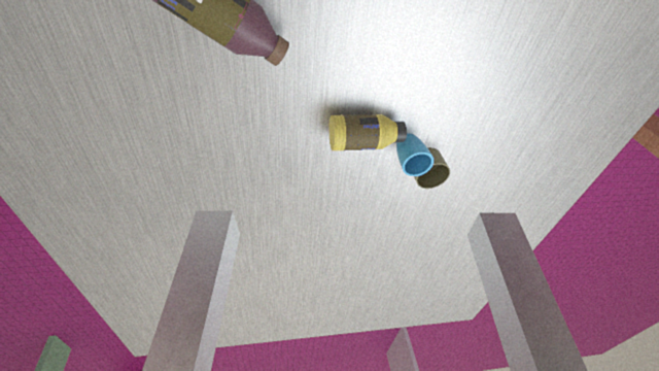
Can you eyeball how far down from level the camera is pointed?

~44°

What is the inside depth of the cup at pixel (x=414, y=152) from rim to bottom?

~5 centimeters

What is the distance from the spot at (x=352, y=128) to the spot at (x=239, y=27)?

~19 centimeters

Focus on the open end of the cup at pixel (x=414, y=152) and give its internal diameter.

~4 centimeters

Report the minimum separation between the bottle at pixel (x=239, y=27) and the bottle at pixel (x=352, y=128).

~11 centimeters

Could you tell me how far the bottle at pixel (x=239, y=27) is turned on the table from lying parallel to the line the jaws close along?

~40°

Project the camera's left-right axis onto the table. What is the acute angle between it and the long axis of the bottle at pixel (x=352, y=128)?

~5°

